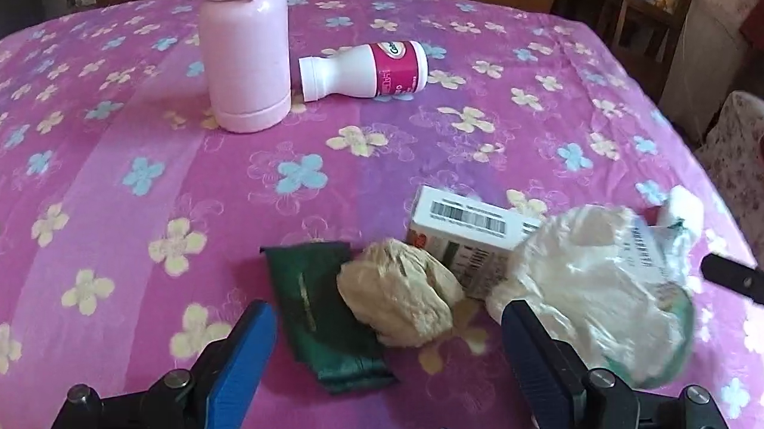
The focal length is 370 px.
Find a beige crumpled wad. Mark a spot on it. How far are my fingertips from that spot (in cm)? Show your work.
Where the fingertips would meet: at (385, 305), depth ≈ 13.1 cm
Beige crumpled wad: at (399, 293), depth ≈ 14.4 cm
Forward = object depth − fingertip depth = 14.4 − 13.1 = 1.3 cm
Right of the fingertips ≈ 0.6 cm
Down from the fingertips ≈ -0.2 cm
Total distance = √(forward² + right² + down²) = √(1.3² + 0.6² + (-0.2)²) = 1.4 cm
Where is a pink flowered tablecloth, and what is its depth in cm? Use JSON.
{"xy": [89, 171], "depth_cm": 23.1}
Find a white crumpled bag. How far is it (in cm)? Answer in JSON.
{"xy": [596, 290], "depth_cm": 13.0}
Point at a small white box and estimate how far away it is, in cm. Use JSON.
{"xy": [465, 224], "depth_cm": 17.2}
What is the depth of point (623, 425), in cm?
5.3
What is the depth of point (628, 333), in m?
0.123
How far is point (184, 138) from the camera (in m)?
0.265
